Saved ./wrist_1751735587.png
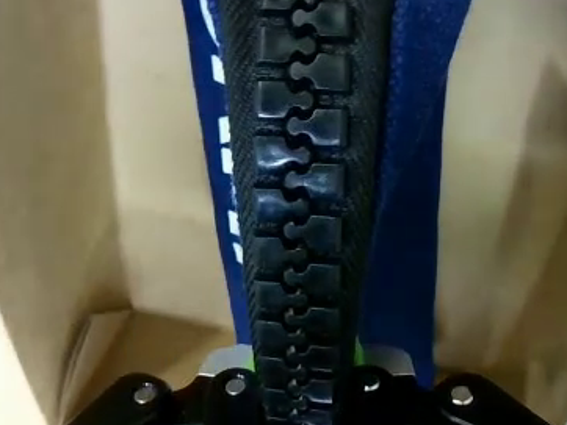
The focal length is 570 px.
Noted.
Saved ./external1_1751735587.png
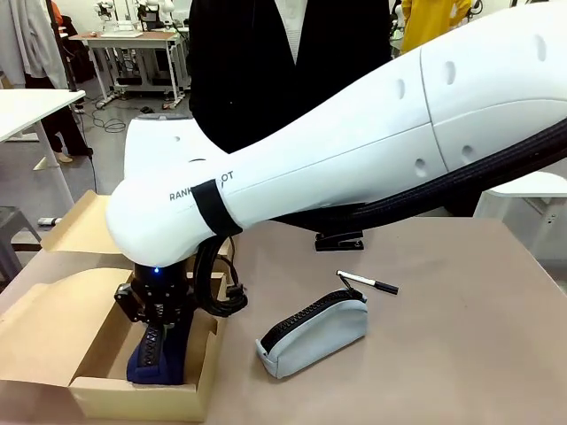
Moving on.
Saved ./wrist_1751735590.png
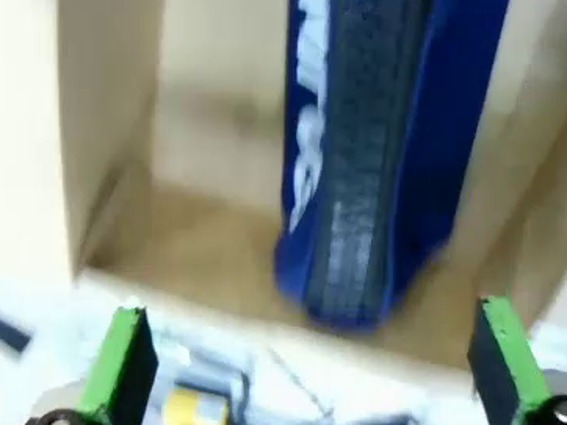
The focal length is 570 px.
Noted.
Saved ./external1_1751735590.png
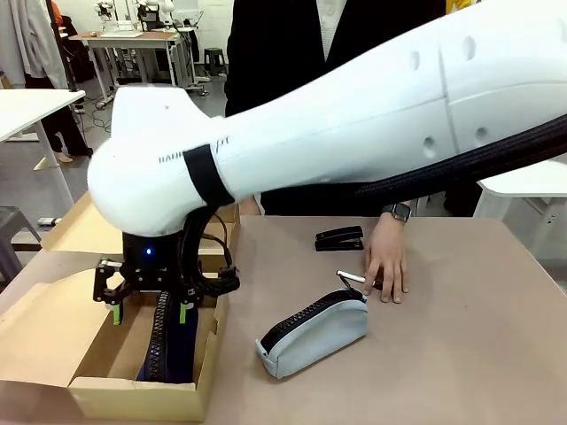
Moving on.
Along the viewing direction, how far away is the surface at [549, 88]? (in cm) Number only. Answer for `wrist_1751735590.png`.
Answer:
21.8
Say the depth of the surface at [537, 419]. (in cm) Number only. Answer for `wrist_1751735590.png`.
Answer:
9.9
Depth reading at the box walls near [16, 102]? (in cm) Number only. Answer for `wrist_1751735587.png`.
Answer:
15.3
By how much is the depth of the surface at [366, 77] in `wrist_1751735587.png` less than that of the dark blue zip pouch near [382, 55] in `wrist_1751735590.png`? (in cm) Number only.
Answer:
5.1
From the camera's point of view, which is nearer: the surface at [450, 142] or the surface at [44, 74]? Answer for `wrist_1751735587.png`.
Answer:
surface at [44, 74]
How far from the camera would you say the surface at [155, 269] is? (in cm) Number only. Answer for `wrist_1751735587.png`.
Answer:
25.5
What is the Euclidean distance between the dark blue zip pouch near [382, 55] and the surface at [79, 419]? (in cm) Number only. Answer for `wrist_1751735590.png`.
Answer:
10.7
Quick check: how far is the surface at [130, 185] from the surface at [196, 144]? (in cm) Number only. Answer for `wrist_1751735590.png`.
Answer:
3.8
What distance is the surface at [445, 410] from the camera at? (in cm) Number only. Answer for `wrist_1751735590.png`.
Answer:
61.3
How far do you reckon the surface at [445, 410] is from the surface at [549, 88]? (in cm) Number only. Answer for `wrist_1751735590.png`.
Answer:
49.0
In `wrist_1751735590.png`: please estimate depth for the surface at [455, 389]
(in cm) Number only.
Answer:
23.1
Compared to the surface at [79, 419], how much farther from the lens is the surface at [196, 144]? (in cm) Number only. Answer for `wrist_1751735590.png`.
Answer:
16.7
